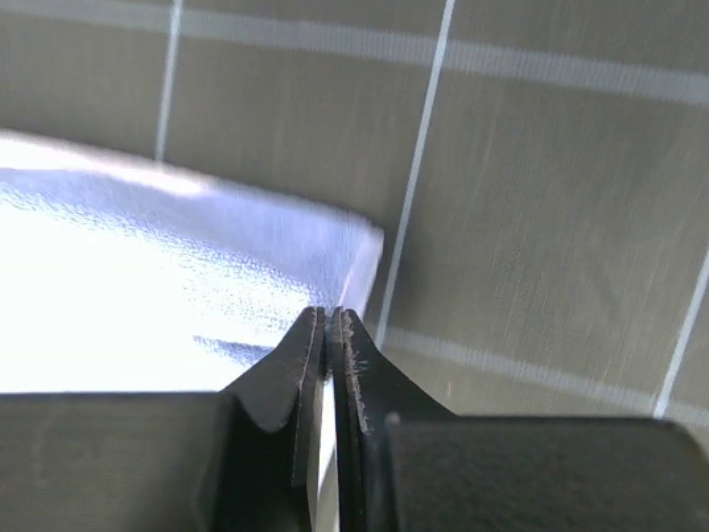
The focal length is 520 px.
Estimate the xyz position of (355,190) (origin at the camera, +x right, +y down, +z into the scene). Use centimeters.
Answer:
(0.0, -2.9, 19.9)

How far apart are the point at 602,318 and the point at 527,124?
0.241 ft

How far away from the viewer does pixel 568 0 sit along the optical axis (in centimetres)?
17.3

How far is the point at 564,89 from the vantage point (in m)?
0.177

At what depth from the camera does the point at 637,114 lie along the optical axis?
0.173 m

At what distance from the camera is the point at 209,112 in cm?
20.8

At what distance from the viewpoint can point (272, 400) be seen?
0.264ft

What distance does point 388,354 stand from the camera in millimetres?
206

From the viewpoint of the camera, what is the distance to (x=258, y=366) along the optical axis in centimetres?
9.7

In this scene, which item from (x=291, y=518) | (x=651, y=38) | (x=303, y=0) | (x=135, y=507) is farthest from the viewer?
(x=303, y=0)

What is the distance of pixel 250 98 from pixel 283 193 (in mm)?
40

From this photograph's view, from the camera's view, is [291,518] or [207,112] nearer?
[291,518]

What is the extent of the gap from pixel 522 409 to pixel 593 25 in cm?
13.7

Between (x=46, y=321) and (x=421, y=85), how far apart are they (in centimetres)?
17.6

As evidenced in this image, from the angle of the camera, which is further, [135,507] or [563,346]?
[563,346]

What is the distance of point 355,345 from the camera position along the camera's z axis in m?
0.113

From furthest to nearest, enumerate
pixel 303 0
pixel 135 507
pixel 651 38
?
pixel 303 0 > pixel 651 38 > pixel 135 507

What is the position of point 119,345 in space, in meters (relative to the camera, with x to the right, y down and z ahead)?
(-0.094, 0.032, 0.203)

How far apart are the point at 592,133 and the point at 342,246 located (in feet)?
0.310

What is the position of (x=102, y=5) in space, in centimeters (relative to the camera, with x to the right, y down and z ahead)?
(-10.6, -11.0, 21.2)

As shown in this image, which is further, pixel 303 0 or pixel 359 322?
pixel 303 0

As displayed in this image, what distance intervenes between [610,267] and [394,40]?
0.112m

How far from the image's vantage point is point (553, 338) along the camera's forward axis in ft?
0.624
